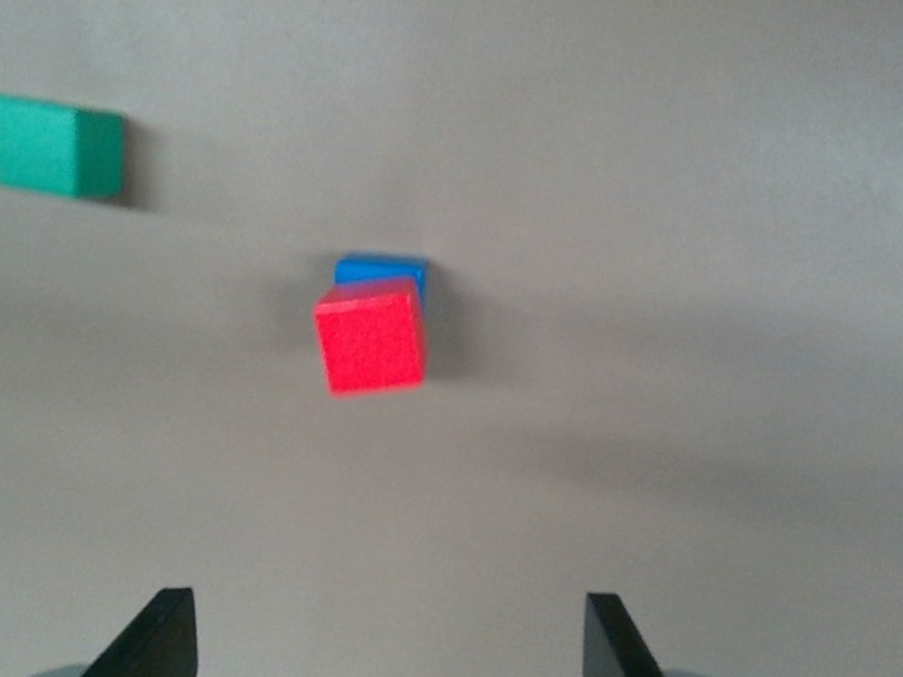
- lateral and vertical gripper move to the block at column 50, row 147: 20.4 cm to the left / 15.8 cm up.
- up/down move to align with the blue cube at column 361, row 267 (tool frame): 9.2 cm up.
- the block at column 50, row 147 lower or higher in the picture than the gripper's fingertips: Higher.
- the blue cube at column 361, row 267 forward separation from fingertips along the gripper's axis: 22.5 cm.
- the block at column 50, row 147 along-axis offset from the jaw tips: 22.3 cm.
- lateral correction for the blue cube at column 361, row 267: Left.
